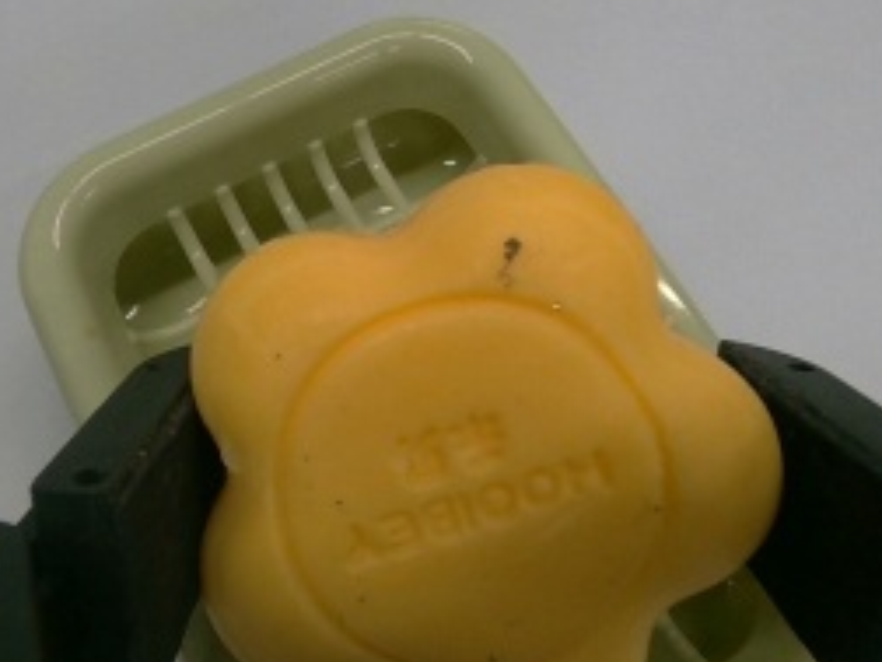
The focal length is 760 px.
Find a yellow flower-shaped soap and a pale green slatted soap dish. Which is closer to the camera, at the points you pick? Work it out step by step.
Yellow flower-shaped soap: at (505, 453), depth: about 6.8 cm
Pale green slatted soap dish: at (334, 138), depth: about 13.0 cm
Comparison: 6.8 < 13.0
Closer: yellow flower-shaped soap
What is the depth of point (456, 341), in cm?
6.6
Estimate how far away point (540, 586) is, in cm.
7.0
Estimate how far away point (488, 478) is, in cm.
6.8
